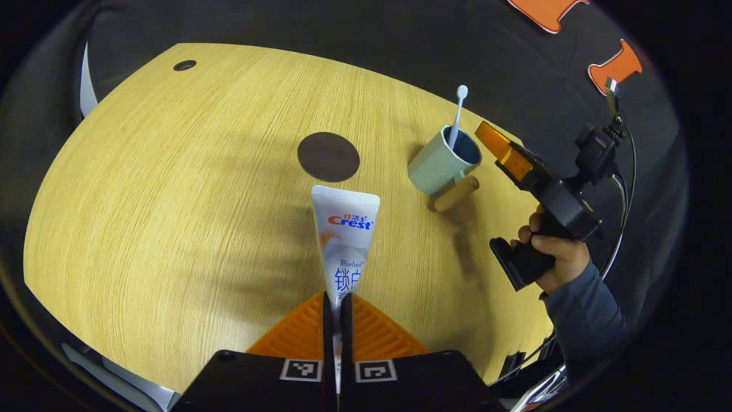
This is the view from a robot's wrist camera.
the cup at pixel (443, 162)/the toothpaste at pixel (343, 241) farther from lens	the cup
the coaster at pixel (327, 158) z-depth	0.315 m
nearer item, pixel (408, 169) vs the table at pixel (161, 221)	the table at pixel (161, 221)
pixel (266, 201) distance to camera	0.253 m
pixel (459, 145) distance from viewpoint	0.333 m
spatial distance the toothpaste at pixel (343, 241) to the table at pixel (161, 221)	0.213 m
distance camera to pixel (274, 183)	0.267 m
depth to pixel (172, 291)	0.162 m
